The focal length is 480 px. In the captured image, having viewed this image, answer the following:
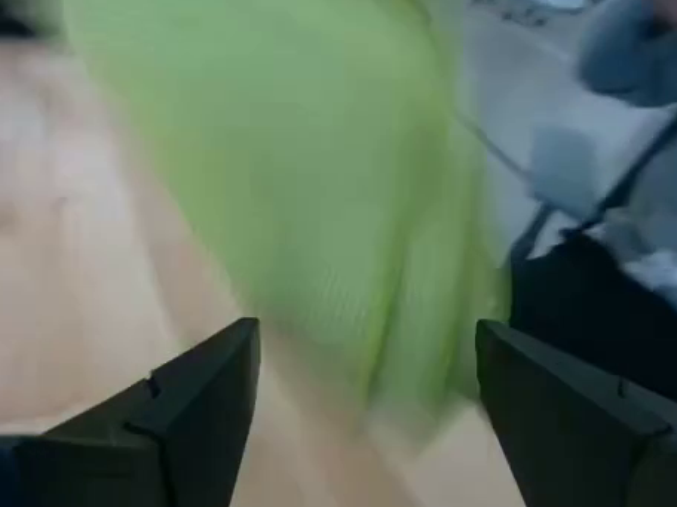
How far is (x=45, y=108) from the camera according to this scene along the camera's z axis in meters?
0.394

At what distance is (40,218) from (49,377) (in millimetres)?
122

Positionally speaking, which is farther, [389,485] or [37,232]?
[37,232]

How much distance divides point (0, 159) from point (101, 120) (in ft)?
0.290

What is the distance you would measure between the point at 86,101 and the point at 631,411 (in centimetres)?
46.7

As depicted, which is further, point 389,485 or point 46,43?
point 46,43

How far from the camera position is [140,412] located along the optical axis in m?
0.062

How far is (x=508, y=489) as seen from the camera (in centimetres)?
24.4

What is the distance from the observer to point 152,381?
0.072 m

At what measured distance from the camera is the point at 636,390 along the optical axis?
0.071m

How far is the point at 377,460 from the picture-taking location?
0.241m

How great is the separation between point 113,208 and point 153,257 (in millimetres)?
55

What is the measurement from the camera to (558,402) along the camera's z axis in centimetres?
7.5

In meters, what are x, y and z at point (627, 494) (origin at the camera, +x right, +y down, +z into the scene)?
(0.037, 0.031, 0.061)

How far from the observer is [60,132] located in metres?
0.375

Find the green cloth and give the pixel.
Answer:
(291, 177)

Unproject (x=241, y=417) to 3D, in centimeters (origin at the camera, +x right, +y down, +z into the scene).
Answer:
(-1.8, 3.1, 8.9)

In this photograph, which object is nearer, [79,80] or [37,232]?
[37,232]
